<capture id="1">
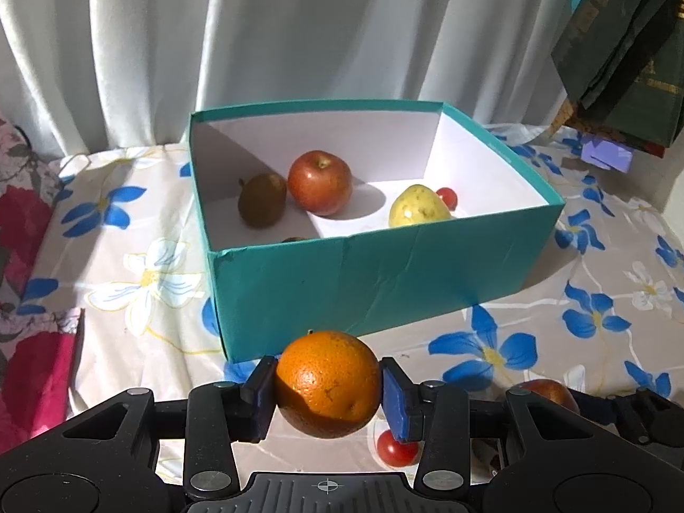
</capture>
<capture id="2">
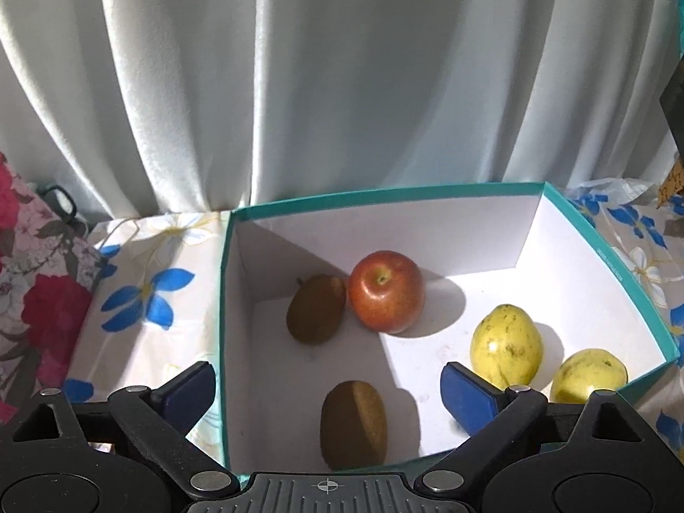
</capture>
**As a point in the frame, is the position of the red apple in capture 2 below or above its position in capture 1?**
below

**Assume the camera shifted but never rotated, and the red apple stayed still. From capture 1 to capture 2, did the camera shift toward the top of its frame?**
yes

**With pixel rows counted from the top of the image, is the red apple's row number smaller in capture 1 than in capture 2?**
yes

